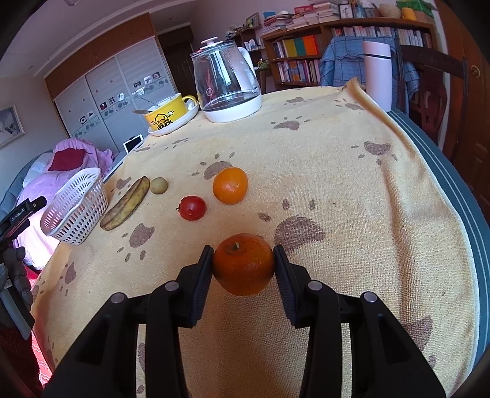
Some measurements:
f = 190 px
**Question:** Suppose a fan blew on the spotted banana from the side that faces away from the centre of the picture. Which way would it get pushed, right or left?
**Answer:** right

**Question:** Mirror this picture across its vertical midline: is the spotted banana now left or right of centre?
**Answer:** right

